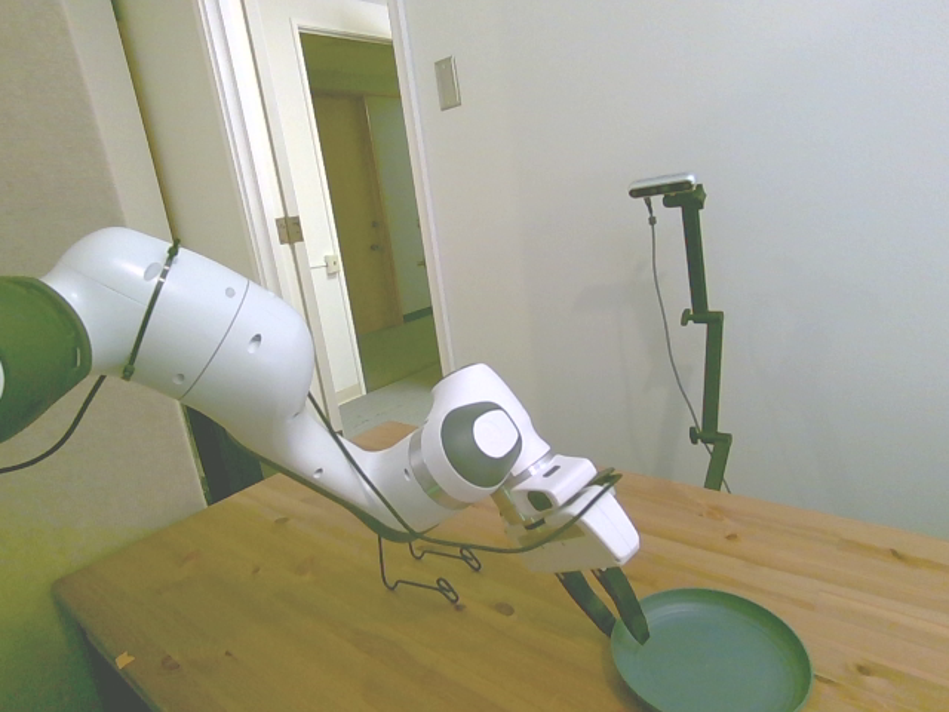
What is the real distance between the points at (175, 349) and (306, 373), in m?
0.099
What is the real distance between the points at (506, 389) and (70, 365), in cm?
40.8
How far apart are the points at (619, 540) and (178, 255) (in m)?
0.456
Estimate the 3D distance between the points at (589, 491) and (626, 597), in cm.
12.4
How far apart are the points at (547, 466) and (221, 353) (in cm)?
35.3
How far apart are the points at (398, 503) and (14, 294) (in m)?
0.359
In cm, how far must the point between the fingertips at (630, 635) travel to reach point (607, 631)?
2.9
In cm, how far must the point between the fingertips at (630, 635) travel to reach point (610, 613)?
3.5
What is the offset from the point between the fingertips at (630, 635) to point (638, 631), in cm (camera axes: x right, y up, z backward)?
-0.1, 2.1, 3.4
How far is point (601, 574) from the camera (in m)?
0.614
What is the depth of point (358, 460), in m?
0.605
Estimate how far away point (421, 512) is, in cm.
58.0
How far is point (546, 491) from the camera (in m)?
0.588
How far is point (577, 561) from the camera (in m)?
0.624
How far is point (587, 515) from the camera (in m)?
0.570
